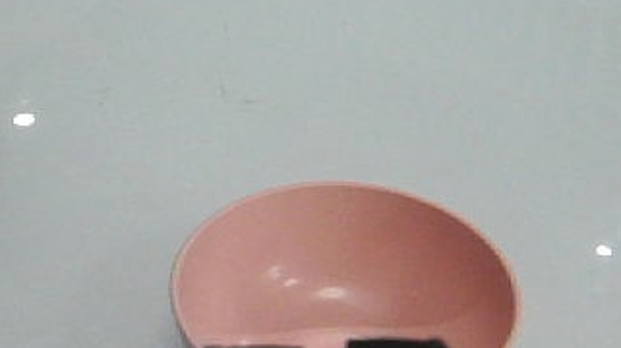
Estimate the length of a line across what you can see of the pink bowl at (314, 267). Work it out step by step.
Actual size ≈ 13.2 cm
Edge pixels: (174, 310), (510, 269)
Size in the image = √((510 - 174)² + (310 - 269)²) = 338 px
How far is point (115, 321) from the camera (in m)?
0.430
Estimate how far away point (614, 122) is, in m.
0.594
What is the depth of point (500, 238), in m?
0.490
